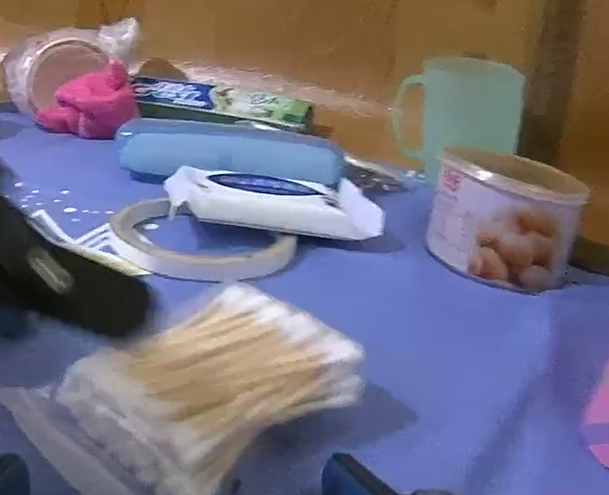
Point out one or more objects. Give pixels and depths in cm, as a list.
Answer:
- tin (502, 228): 28.0 cm

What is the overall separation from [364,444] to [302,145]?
22.4cm

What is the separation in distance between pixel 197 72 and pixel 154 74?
0.161 feet

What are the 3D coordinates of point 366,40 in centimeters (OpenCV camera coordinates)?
(6.4, -19.2, 53.4)

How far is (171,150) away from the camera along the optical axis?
0.349 meters

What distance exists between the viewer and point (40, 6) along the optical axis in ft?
2.014

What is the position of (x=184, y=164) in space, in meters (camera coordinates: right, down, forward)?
(-0.070, -0.050, 0.349)

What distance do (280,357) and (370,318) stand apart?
0.098 metres

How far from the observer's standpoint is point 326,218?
29.0 cm

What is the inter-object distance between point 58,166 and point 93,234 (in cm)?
12.4

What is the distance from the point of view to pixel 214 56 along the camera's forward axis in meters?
0.584

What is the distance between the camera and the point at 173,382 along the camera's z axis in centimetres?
14.1

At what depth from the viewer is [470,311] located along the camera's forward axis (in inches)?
10.17

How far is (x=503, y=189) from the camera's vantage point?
0.274 meters

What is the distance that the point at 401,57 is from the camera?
1.735 feet

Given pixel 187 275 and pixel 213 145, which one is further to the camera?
pixel 213 145

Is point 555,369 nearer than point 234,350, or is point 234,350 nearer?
point 234,350

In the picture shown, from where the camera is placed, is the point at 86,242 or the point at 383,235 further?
the point at 383,235
